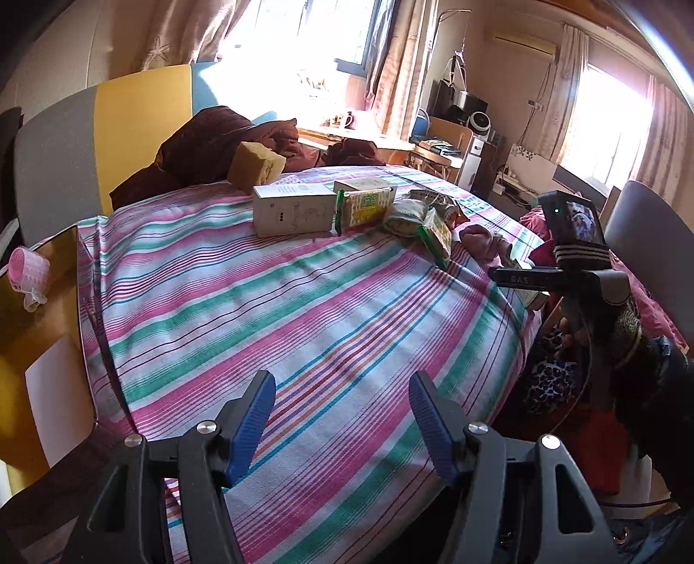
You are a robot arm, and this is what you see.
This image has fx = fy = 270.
Query: please estimate depth for the point at (x=482, y=151)
Report lengths in cm.
Result: 208.3
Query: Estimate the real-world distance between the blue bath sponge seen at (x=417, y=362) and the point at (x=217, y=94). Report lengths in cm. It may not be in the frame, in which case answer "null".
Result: null
Query: depth of the point at (x=142, y=189)
Report lengths in cm.
Result: 38.8
